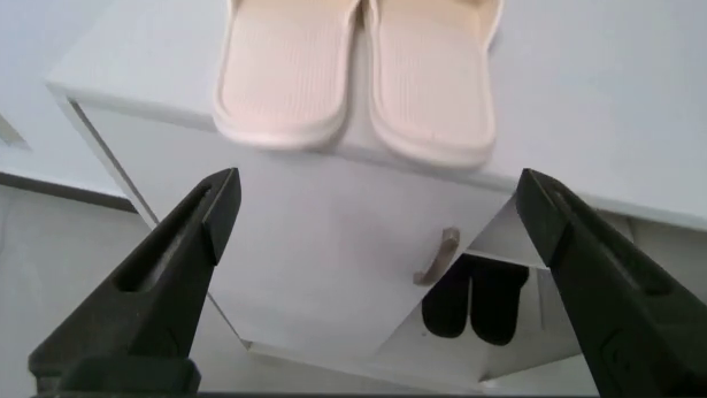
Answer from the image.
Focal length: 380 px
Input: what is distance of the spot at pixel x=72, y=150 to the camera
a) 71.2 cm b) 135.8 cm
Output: a
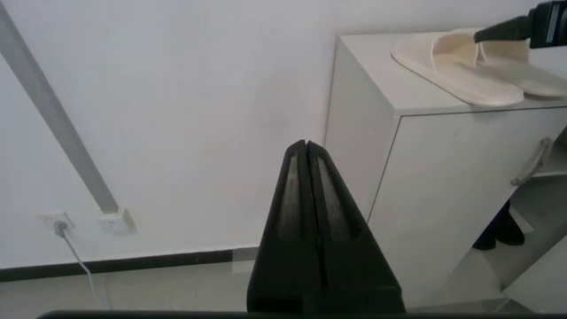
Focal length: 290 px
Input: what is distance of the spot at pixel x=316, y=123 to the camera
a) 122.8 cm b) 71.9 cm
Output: b
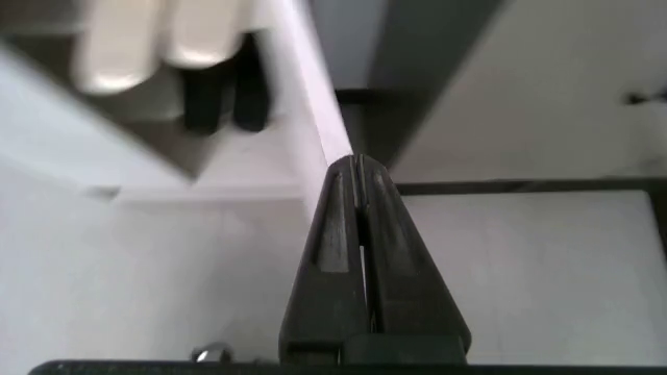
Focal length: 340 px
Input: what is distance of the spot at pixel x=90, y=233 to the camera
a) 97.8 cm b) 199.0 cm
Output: a
